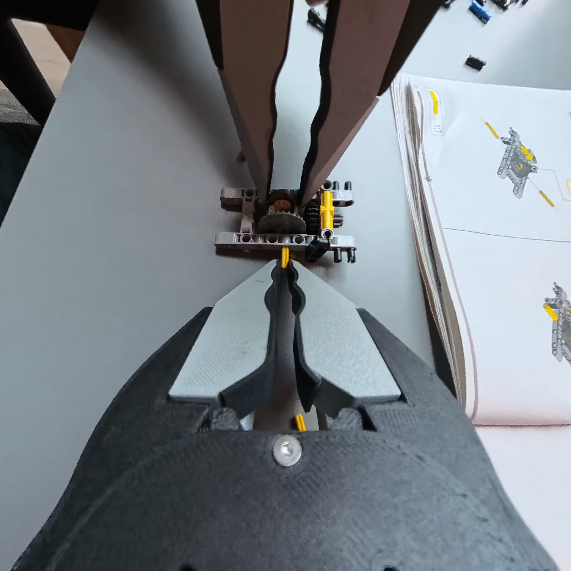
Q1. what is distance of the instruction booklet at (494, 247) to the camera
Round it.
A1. Estimated at 6 in.

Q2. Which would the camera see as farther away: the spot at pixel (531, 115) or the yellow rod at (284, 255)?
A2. The spot at pixel (531, 115), I'd say.

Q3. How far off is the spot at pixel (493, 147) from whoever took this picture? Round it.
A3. I'd say 7 in.

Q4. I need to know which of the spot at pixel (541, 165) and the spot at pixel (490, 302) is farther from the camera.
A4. The spot at pixel (541, 165) is more distant.

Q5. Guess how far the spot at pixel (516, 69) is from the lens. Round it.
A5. Around 9 in.

